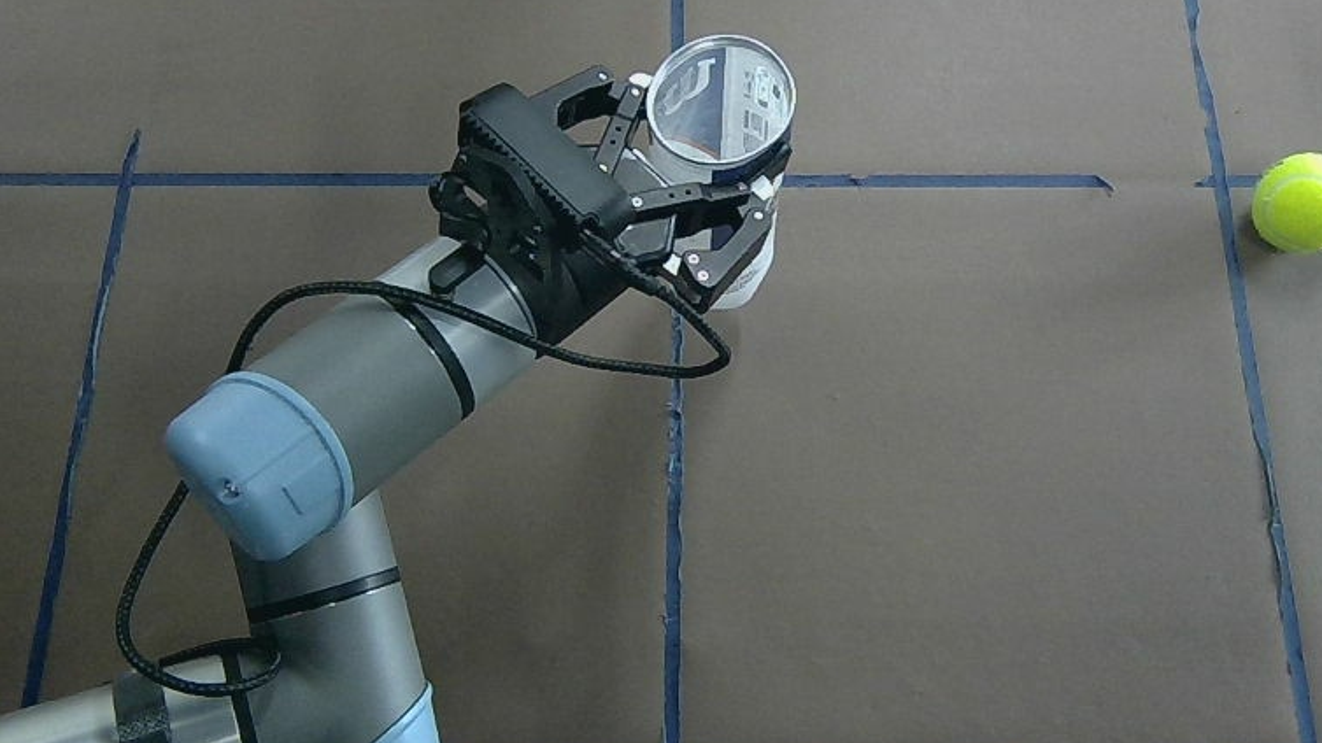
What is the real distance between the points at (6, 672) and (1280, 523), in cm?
82.6
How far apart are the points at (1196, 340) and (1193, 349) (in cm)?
0.7
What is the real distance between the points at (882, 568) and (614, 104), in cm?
35.5
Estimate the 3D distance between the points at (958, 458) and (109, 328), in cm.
59.1
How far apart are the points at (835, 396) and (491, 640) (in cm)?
27.8
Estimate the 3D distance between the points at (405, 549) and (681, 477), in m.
0.19
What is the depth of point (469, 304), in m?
0.54
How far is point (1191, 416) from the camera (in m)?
0.83
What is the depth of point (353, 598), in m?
0.59
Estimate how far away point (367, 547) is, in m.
0.60
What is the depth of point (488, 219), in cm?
53.8
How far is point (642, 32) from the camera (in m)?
0.94
